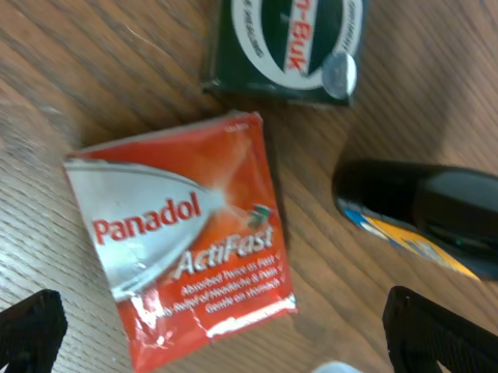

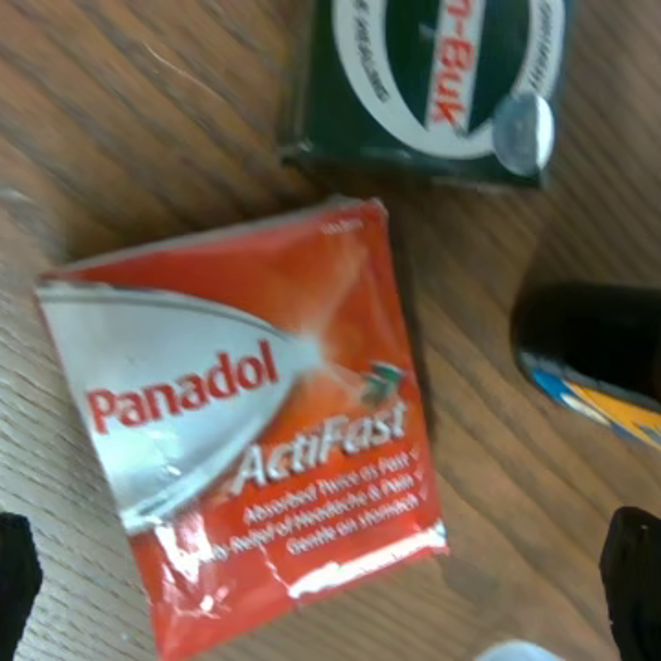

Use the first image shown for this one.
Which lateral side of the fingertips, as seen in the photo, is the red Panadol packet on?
Left.

